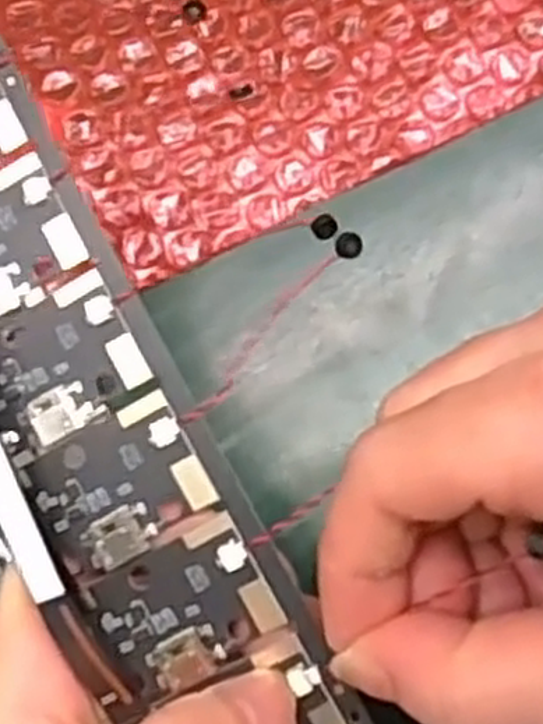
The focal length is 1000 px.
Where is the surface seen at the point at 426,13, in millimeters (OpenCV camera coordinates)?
(39, -89, 245)

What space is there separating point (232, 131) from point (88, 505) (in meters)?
0.11

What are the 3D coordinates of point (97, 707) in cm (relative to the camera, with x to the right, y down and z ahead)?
(-2.8, 5.6, 17.1)

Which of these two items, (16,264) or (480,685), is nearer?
(480,685)

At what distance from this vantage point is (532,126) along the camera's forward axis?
24.3 centimetres

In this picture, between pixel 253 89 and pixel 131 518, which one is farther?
pixel 253 89

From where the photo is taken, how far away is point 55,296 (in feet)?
0.55

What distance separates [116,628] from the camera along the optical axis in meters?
0.17

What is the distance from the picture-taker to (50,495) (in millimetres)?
170

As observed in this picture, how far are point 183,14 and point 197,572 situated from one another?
150mm

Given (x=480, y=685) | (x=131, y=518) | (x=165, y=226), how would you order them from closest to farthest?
(x=480, y=685), (x=131, y=518), (x=165, y=226)

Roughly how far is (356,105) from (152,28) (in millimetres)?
56

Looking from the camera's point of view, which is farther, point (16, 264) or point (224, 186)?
point (224, 186)

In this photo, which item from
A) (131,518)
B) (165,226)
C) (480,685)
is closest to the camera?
(480,685)

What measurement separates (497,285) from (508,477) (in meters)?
0.12

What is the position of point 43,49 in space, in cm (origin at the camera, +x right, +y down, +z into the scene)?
(-5.7, -7.9, 24.8)

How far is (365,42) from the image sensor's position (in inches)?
9.68

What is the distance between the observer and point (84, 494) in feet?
0.55

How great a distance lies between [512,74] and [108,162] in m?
0.10

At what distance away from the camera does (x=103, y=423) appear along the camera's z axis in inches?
6.57

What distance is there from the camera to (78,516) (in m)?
0.17

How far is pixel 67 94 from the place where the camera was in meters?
0.25

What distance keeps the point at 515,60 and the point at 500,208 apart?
0.126ft
